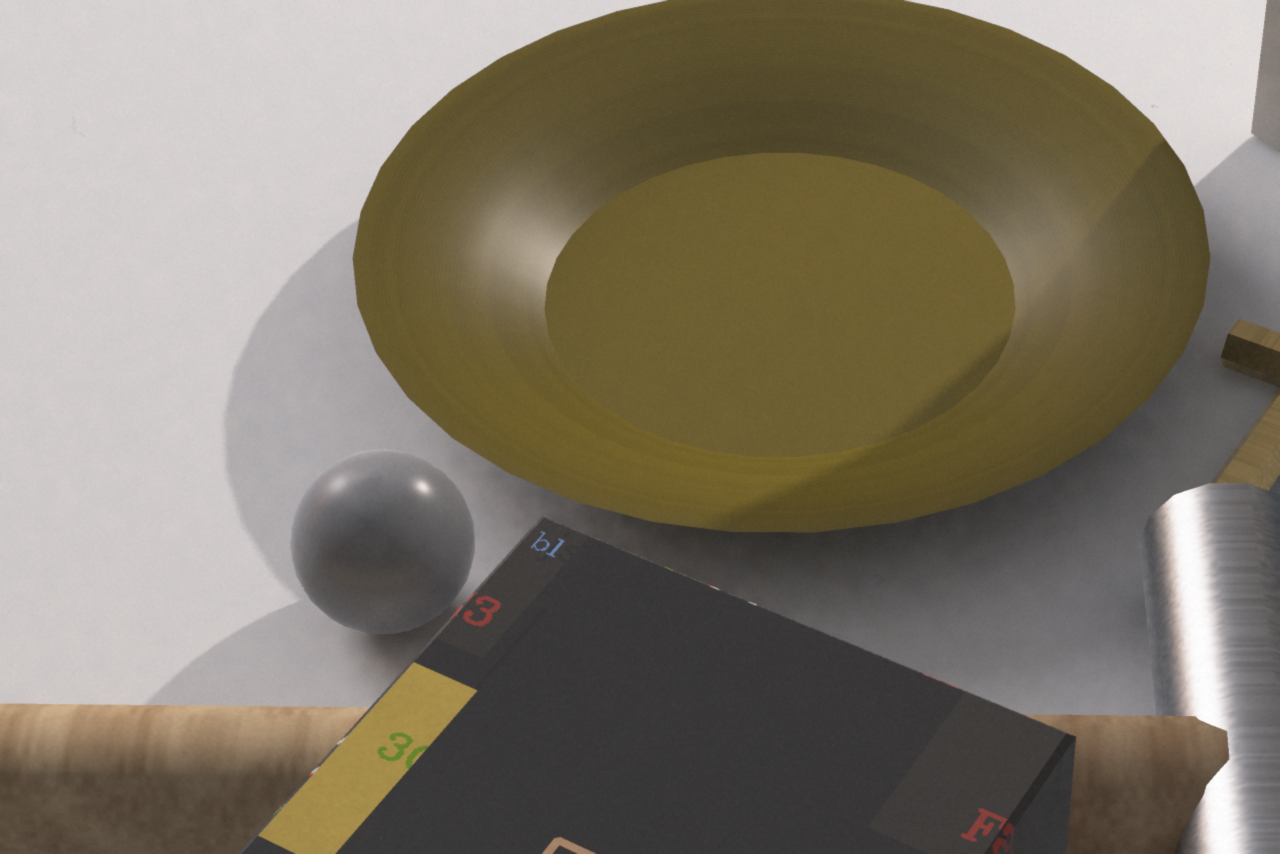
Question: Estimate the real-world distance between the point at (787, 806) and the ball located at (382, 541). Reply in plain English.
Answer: My estimate is 7.6 inches.

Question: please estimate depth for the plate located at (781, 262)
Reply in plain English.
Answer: The camera is 23.0 inches from the plate located at (781, 262).

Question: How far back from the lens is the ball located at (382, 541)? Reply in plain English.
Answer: 19.8 inches, roughly.

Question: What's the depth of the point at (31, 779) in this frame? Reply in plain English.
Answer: Depth: 18.6 inches.

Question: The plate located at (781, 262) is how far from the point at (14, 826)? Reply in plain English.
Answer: Estimated: 7.4 inches.

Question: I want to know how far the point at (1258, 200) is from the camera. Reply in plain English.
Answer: About 23.6 inches.

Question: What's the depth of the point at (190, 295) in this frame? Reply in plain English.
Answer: Maybe 23.2 inches.

